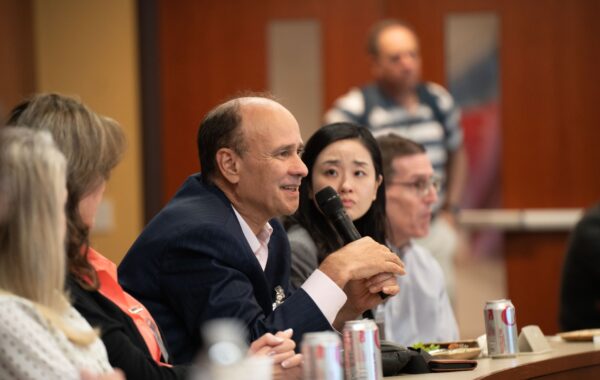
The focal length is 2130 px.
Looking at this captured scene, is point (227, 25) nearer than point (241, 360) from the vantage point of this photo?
No

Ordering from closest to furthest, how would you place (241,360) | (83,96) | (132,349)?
(241,360), (132,349), (83,96)

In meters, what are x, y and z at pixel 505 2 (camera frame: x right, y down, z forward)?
(1.14, -1.04, 11.86)

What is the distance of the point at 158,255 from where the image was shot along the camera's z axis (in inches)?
188

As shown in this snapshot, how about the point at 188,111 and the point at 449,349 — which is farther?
the point at 188,111

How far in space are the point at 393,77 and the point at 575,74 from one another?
69.6 inches

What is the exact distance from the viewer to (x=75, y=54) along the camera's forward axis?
35.7 feet

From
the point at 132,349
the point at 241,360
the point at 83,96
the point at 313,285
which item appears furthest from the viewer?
the point at 83,96

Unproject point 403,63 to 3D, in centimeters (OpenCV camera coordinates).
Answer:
(51, -62, 1044)

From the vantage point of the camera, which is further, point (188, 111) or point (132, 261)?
point (188, 111)

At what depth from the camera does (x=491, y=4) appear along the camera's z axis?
11863 millimetres

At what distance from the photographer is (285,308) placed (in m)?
4.76

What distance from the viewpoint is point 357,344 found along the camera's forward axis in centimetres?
418

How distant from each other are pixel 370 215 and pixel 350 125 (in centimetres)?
27

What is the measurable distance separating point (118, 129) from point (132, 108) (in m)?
6.84

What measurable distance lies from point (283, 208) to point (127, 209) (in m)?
5.86

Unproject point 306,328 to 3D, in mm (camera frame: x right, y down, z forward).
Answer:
(14, 306, 4717)

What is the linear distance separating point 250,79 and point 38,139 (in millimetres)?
8014

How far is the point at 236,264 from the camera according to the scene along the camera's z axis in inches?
188

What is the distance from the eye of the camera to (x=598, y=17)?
466 inches

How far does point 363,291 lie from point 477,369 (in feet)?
1.31

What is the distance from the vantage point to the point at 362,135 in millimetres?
6286

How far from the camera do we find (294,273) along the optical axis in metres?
5.80
